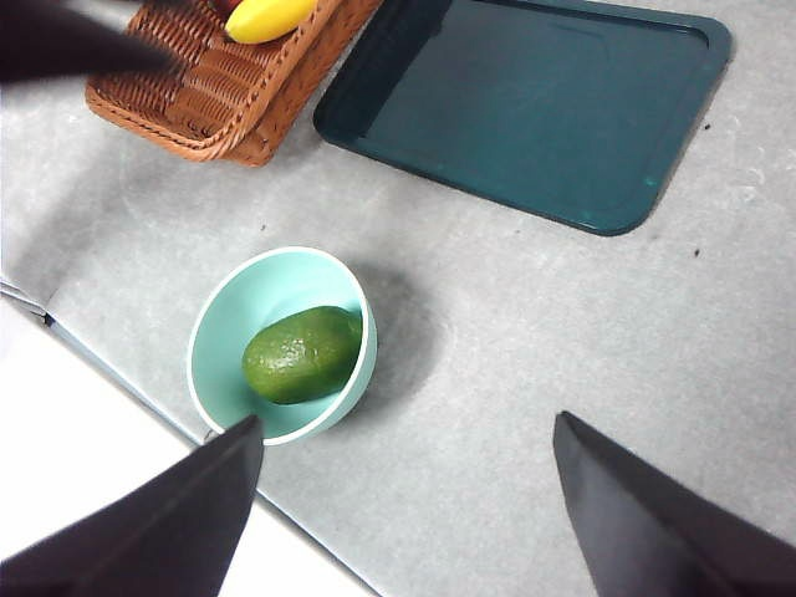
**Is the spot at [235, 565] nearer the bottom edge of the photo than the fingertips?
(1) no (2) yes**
2

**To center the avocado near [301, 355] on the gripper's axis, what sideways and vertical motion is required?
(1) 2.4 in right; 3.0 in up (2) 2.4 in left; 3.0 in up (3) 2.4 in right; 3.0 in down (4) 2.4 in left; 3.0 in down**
4

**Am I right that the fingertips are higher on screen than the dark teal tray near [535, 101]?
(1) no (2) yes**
1

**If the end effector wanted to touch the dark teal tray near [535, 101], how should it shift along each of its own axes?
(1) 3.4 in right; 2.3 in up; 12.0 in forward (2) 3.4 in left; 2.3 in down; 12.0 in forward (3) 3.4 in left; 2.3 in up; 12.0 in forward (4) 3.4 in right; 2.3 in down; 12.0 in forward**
1

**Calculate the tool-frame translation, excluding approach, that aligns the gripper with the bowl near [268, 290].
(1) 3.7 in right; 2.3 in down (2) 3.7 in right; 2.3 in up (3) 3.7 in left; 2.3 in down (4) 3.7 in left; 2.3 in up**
3

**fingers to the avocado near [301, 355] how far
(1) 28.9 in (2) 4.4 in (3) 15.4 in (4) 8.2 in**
4

